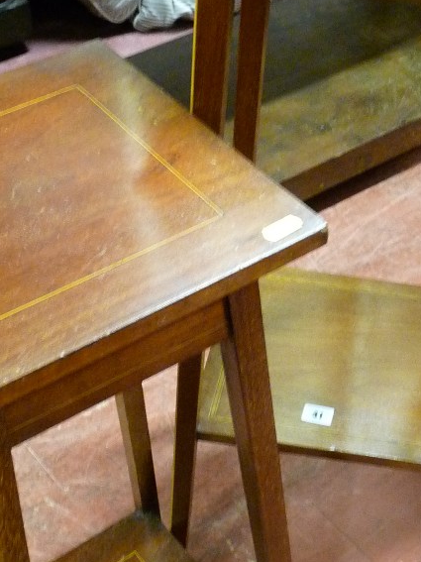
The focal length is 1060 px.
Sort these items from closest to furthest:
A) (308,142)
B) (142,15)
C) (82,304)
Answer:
(82,304), (308,142), (142,15)

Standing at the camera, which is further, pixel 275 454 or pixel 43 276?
pixel 275 454

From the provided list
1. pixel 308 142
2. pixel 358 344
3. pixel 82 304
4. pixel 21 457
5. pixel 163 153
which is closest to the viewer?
pixel 82 304

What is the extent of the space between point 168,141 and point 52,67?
0.19 meters

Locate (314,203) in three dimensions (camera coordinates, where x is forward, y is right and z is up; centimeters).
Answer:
(224, 22, 16)

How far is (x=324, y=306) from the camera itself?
60.7 inches

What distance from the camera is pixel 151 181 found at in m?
0.95

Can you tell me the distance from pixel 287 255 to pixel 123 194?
162 mm

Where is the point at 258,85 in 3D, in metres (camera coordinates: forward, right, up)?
(1.29, 0.06, 0.23)

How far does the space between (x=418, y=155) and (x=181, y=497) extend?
1190 mm

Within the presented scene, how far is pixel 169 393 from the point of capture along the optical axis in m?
1.87

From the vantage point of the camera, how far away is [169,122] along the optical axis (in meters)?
1.03

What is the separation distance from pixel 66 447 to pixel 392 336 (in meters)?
0.62

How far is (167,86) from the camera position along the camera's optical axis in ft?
7.25

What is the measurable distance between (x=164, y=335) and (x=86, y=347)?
4.5 inches

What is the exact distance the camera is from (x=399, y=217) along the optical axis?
2.23 metres

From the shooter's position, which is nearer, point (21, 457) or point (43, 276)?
point (43, 276)

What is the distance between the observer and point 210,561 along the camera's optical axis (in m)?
1.60

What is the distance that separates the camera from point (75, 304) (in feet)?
2.73

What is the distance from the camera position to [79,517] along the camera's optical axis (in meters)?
1.68

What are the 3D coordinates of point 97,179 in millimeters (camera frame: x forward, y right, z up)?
(959, -100, 89)

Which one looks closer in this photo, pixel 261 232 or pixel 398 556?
pixel 261 232

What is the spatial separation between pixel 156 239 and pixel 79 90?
0.84 ft
